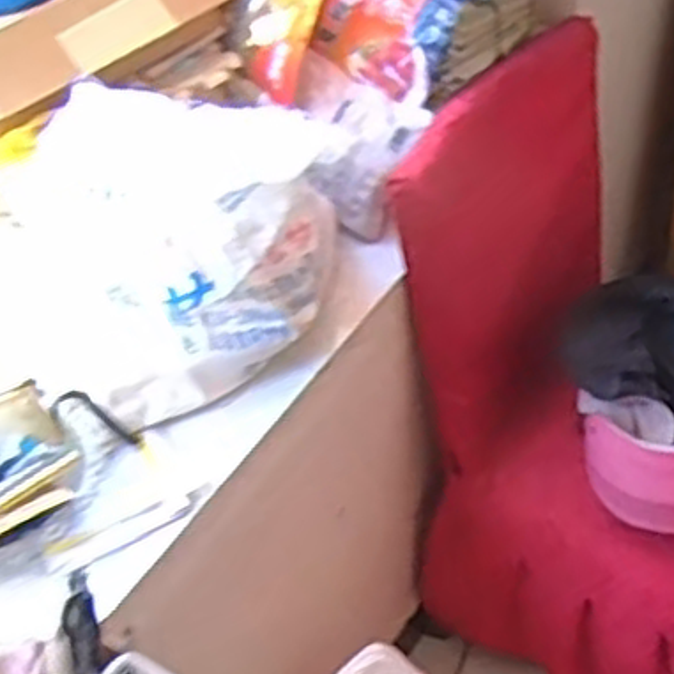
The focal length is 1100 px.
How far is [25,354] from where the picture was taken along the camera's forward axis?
1.101 m

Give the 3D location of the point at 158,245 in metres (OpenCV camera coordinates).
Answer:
(-0.169, -0.087, 1.041)

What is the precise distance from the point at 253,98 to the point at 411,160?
0.887 ft

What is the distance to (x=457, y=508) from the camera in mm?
1553

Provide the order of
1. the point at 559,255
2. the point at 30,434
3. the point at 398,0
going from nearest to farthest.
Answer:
the point at 30,434
the point at 398,0
the point at 559,255

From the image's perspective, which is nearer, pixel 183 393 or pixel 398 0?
pixel 183 393

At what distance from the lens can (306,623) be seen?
1.312 metres

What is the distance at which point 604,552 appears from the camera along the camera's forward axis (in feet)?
4.584

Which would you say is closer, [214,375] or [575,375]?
[214,375]

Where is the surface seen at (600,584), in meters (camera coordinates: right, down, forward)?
(0.343, 0.323, 1.435)

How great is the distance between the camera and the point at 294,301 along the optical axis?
1.142 metres

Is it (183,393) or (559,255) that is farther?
(559,255)

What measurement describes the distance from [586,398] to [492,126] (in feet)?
1.206

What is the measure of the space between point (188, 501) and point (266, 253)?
0.251m

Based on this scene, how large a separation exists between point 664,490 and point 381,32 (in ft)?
2.136

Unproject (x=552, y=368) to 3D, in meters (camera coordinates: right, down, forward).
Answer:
(0.283, 0.042, 1.461)

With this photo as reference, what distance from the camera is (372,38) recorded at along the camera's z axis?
137.3 centimetres

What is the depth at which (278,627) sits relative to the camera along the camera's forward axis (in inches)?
49.74

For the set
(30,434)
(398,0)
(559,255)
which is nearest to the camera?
(30,434)

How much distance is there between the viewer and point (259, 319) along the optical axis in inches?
44.36

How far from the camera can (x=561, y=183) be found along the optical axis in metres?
1.478

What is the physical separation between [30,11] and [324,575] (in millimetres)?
730

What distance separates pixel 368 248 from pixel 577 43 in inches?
16.03
